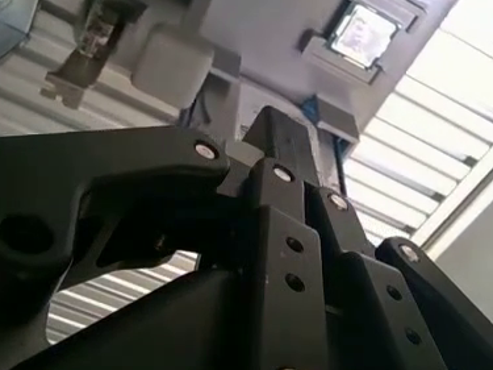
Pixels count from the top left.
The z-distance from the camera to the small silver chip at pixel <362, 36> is 0.33 metres.
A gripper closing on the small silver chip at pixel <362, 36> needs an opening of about 0.04 metres.
